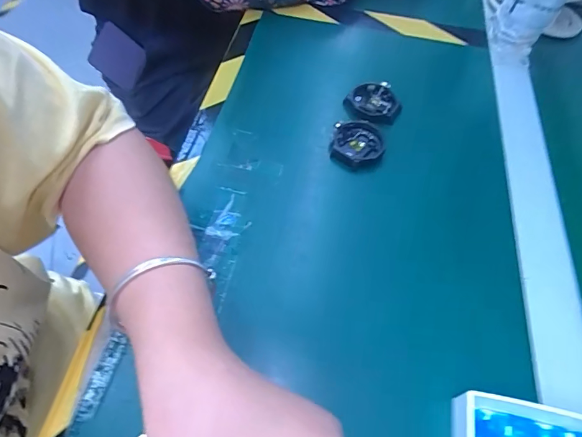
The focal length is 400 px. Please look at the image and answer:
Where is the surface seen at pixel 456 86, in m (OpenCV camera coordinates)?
(0.226, -0.180, 0.544)

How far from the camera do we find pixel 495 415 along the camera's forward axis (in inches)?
9.92

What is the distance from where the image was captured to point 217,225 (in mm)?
322

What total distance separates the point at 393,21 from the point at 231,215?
1.175ft

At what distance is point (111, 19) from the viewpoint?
2.009ft

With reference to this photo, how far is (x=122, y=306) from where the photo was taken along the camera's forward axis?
210mm

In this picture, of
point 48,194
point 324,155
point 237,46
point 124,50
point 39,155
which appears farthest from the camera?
point 124,50

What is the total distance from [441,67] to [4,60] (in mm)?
478

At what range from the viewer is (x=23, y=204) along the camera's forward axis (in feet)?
0.811

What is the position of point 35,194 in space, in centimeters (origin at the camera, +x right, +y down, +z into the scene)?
(-16.1, -1.5, 25.0)

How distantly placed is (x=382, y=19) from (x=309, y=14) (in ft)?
0.306

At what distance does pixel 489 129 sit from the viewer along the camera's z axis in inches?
23.70

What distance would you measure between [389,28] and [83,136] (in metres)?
0.395

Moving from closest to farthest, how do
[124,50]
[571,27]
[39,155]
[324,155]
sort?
[39,155]
[324,155]
[571,27]
[124,50]

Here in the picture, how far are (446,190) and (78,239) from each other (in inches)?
24.97

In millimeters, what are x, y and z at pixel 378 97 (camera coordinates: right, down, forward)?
(91, -125, 412)

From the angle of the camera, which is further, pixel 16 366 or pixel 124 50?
pixel 124 50

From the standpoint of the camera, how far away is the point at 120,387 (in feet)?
0.811

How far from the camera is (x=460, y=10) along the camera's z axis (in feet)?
1.963

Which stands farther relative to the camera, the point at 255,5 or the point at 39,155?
the point at 255,5

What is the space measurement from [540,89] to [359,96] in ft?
1.141

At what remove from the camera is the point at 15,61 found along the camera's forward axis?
0.724 feet

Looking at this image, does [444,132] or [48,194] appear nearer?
[48,194]
